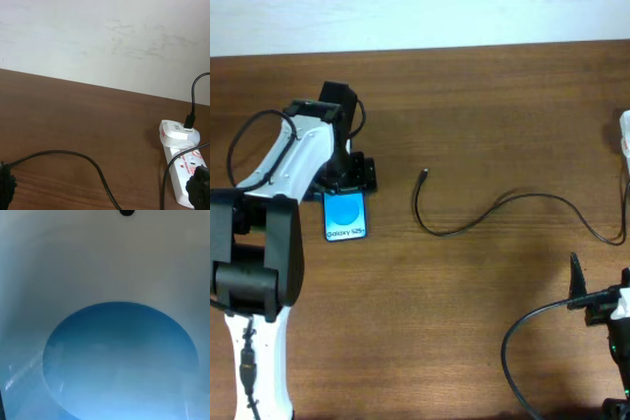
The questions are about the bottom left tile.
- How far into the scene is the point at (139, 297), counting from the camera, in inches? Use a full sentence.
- The distance from the camera to the point at (139, 297) is 2.8 in.
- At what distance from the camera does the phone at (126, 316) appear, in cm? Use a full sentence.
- The range from the camera to the phone at (126, 316) is 7.4 cm.
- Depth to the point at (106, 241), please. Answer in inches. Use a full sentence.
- Measured from the camera, the point at (106, 241) is 2.6 in away.
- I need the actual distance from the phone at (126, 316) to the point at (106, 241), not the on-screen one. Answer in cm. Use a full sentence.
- The phone at (126, 316) and the point at (106, 241) sit about 2.0 cm from each other.
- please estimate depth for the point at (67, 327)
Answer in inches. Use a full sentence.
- The depth of the point at (67, 327) is 3.0 in.
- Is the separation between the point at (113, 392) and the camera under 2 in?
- no
